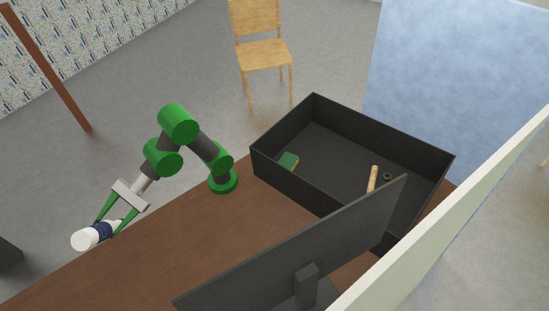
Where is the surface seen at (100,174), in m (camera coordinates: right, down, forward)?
(-1.379, 0.152, 2.536)

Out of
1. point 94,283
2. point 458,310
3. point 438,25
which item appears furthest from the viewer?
point 458,310

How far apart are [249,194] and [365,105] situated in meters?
0.919

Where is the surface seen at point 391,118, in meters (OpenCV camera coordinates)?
(0.614, -0.192, 1.680)

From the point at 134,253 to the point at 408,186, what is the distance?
1028mm

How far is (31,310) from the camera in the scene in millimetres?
1005

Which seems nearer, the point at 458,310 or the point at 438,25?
the point at 438,25

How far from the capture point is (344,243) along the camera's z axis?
79.3cm

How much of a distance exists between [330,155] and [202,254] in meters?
0.639

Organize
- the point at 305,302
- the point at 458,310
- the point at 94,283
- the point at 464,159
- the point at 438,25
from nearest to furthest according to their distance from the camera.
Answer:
the point at 305,302
the point at 94,283
the point at 438,25
the point at 464,159
the point at 458,310

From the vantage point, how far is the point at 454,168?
59.59 inches

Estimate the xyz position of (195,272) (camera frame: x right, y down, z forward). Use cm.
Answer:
(-25.9, 38.5, 105.3)

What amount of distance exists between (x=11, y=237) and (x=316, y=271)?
2423 mm

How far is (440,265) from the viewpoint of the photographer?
6.248 ft

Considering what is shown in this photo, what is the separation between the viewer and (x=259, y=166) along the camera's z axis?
1221 millimetres

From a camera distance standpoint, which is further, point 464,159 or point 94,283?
point 464,159

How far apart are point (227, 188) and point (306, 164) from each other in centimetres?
34.0

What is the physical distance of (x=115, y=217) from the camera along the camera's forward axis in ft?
7.431

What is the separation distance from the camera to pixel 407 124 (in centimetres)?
160.8

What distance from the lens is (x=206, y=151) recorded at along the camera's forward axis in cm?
106.7

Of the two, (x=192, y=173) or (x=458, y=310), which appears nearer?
(x=458, y=310)

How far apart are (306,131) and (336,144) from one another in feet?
0.494

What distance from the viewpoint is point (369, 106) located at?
69.54 inches
